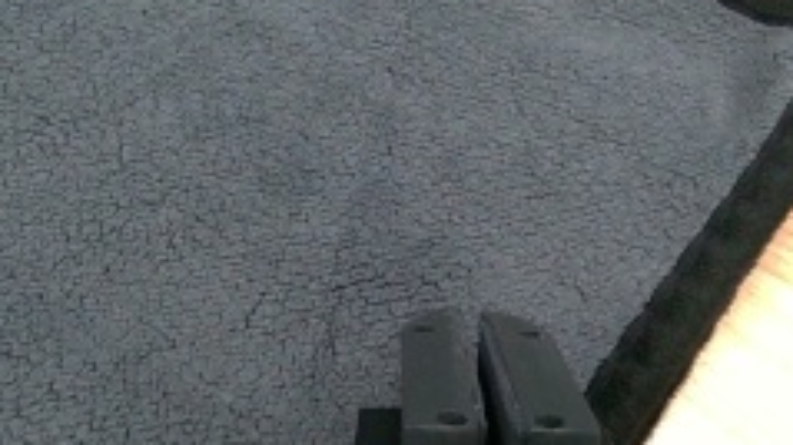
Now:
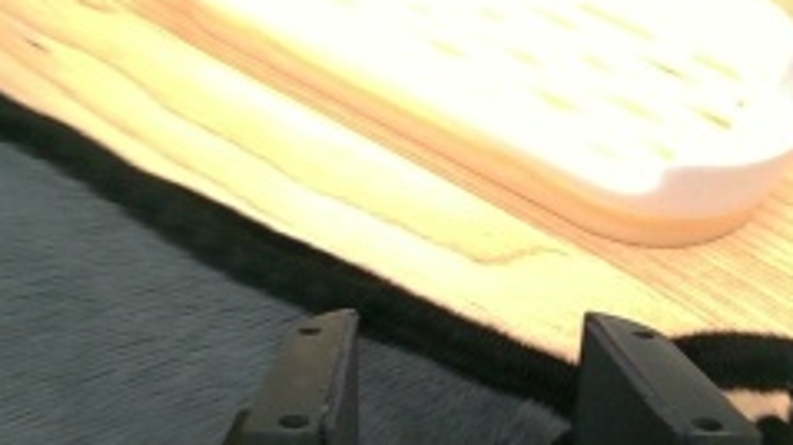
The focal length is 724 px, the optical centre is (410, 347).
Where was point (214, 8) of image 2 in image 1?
out of view
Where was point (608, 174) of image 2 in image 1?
out of view
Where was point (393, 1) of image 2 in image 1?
out of view
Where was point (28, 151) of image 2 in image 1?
out of view
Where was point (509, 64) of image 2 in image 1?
out of view
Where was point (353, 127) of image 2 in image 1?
out of view
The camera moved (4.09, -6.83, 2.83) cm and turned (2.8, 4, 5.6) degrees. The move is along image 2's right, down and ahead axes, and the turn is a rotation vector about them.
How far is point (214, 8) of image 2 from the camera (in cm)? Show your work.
Match in image 1: out of view, so can't triangulate
Estimated depth ≈ 17.8 cm
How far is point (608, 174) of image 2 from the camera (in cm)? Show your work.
Match in image 1: out of view, so can't triangulate
Estimated depth ≈ 14.8 cm
